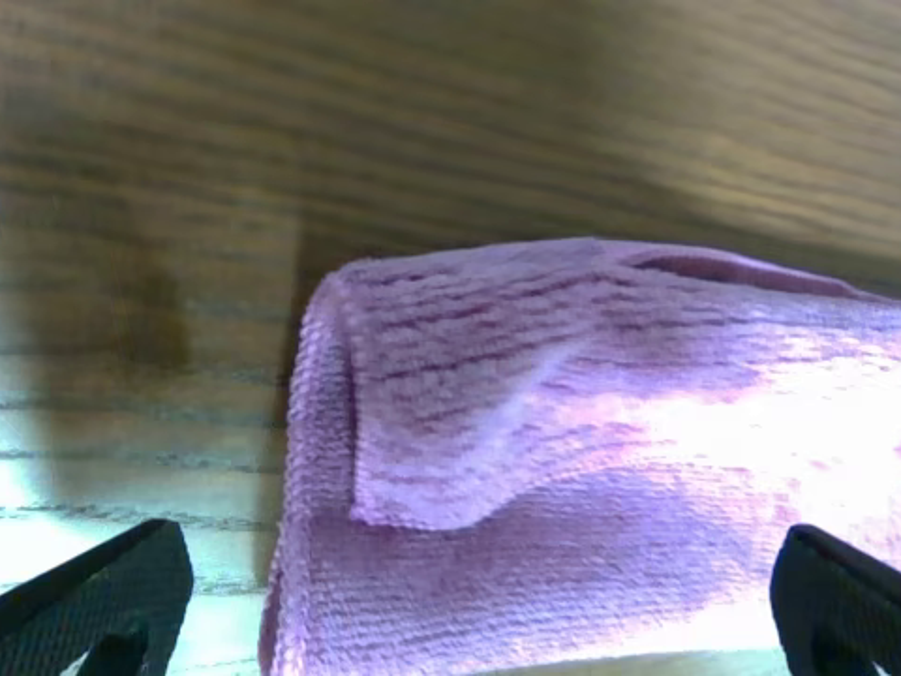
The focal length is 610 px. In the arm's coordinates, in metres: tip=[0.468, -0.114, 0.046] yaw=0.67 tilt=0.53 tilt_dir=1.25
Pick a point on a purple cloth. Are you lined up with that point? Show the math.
Purple cloth: pixel (590, 406)
Spot straight below the gripper: (416, 497)
Gap right in the picture ~ 0.040 m
Gap up in the picture ~ 0.013 m
Picture right, in the arm's axes = (cos(yaw), sin(yaw)) = (cos(0.67), sin(0.67)) = (0.784, 0.621)
Picture up, in the arm's axes = (-sin(yaw), cos(yaw)) = (-0.621, 0.784)
Move = gap right * picture right + gap up * picture up = 0.040 * (0.784, 0.621) + 0.013 * (-0.621, 0.784) = (0.023, 0.035) m
New position = tip + move = (0.468, -0.114) + (0.023, 0.035) = (0.491, -0.079) m
Length of the move = sqrt(0.023**2 + 0.035**2) = 0.042 m
Lined up (within 0.02 m)? 0.042 >= 0.02, so no
